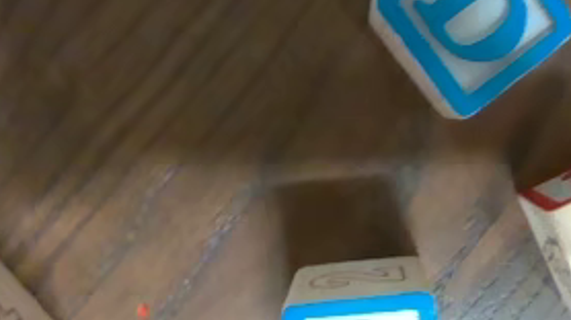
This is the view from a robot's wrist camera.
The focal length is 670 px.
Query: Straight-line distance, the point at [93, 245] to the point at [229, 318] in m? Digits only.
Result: 0.036
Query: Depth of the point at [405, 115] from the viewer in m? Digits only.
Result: 0.159
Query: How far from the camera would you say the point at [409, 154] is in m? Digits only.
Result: 0.160
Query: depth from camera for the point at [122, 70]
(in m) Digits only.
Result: 0.167
